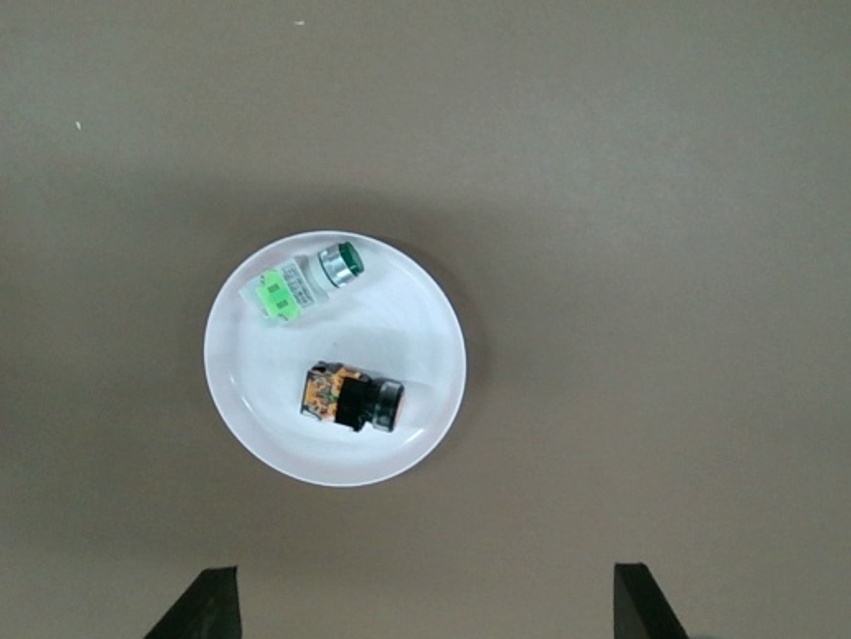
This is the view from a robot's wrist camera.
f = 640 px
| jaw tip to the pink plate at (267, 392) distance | 33.2 cm |
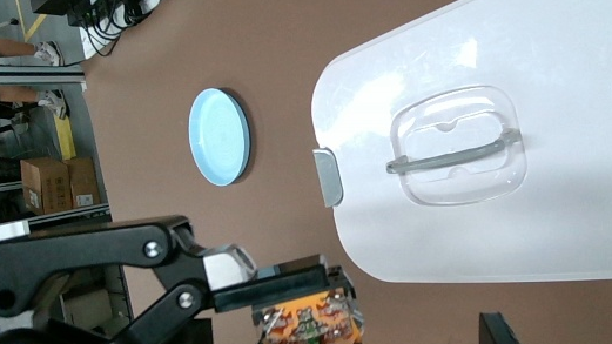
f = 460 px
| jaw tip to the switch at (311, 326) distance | 1.2 cm |
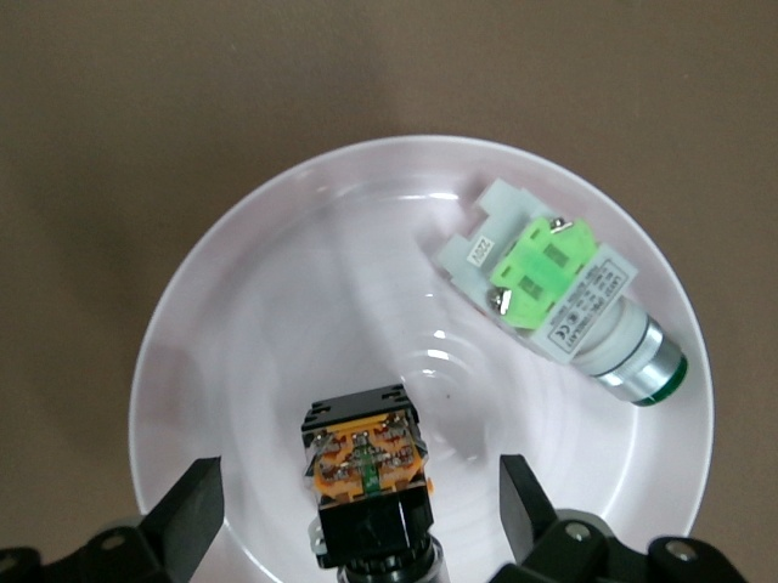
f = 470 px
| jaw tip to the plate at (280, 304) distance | 6.2 cm |
